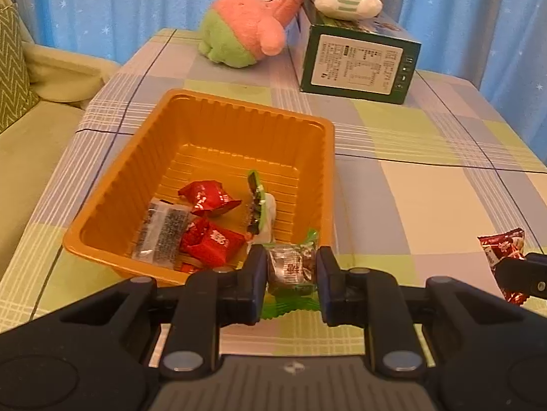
true distance the red candy located at 207,197 to the orange ribbed tray located at 195,136:
13.5 centimeters
viewer distance to the orange ribbed tray:
47.1 centimeters
viewer distance to the red candy located at 207,197:
36.2 centimeters
